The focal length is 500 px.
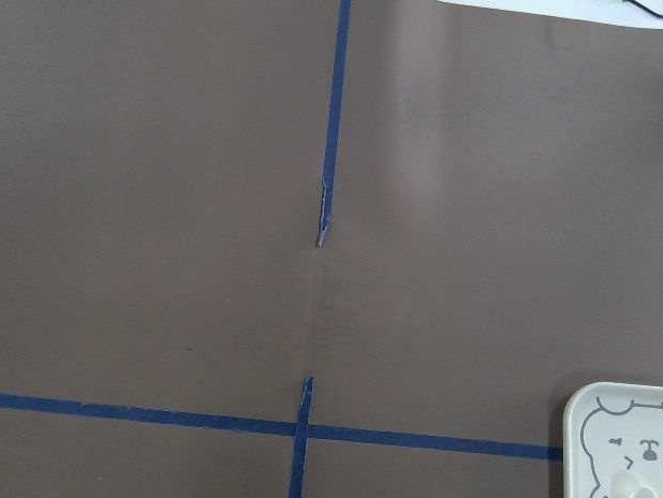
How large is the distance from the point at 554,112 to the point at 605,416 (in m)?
0.27

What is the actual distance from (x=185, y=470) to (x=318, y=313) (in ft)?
0.50

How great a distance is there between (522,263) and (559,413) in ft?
0.41

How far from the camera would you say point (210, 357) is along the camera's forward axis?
0.39 m

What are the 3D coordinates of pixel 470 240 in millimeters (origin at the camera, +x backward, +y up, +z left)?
(-428, 7, -119)

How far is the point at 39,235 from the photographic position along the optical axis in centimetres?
40.9

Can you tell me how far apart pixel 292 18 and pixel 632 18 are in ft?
1.13

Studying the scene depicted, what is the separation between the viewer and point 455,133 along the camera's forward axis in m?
0.45

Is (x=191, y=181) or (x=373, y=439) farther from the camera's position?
(x=191, y=181)

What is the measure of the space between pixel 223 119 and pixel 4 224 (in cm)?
19.9

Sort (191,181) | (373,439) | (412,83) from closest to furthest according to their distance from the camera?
(373,439), (191,181), (412,83)

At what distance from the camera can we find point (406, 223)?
42.9cm

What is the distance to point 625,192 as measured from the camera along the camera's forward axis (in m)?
0.45

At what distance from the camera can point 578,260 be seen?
0.43 metres

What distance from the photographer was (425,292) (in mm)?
415

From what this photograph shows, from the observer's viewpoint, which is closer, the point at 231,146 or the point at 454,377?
the point at 454,377

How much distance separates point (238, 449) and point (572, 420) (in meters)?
0.26

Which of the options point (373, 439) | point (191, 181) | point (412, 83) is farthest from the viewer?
point (412, 83)

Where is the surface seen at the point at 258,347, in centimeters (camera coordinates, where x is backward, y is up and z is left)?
(-39.7, -7.8, 5.8)

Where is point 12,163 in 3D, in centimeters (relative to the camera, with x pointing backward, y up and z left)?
(-42.2, 7.2, 27.0)

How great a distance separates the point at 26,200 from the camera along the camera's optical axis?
1.362ft

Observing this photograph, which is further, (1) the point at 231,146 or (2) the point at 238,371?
(1) the point at 231,146

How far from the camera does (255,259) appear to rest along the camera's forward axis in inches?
16.30
